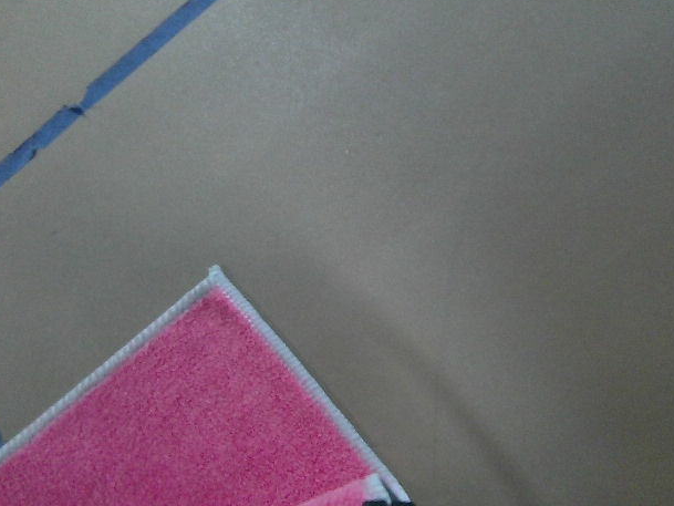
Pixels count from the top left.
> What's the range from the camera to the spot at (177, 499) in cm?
Roughly 23.2 cm from the viewpoint.
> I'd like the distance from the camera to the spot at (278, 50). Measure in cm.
Somewhere near 25.9 cm.
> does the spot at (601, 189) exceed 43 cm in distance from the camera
No
